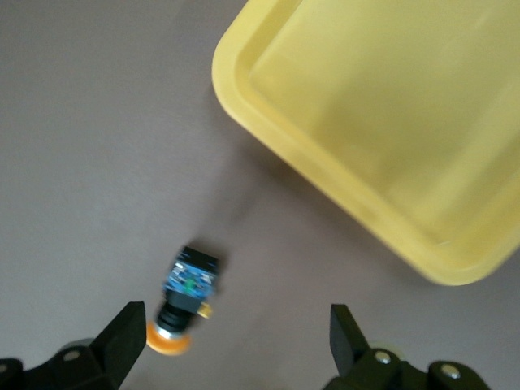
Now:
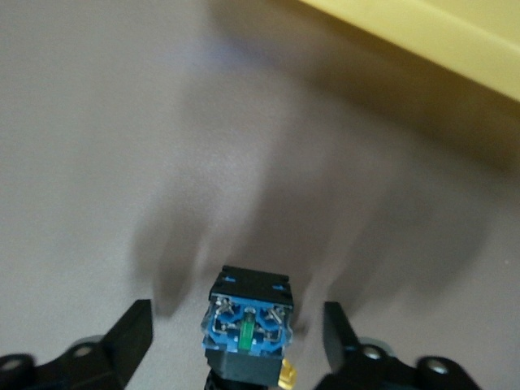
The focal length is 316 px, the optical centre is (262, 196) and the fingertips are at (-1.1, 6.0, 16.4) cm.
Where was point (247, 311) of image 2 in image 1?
[192, 273]
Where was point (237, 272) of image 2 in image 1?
[191, 251]
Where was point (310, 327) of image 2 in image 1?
[226, 291]
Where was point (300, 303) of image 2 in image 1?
[222, 276]
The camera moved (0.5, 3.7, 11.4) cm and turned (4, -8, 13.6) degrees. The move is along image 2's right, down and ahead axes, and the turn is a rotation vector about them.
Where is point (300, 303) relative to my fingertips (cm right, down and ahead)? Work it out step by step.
Same point in image 1: (222, 276)
Lens distortion: small, but the parallax is too slight for a reliable depth
Depth by eye ≈ 15.2 cm
Right of the camera = (x - centre x) × depth / focal length = (300 - 262) × 15.2 / 316 = 1.8 cm
Down from the camera = (y - centre y) × depth / focal length = (303 - 196) × 15.2 / 316 = 5.1 cm
Offset = (right, down, depth) - fingertips = (1.8, 5.1, 15.2) - (-1.1, 6.0, 16.4) = (2.9, -0.9, -1.2) cm
Between the fingers? maybe
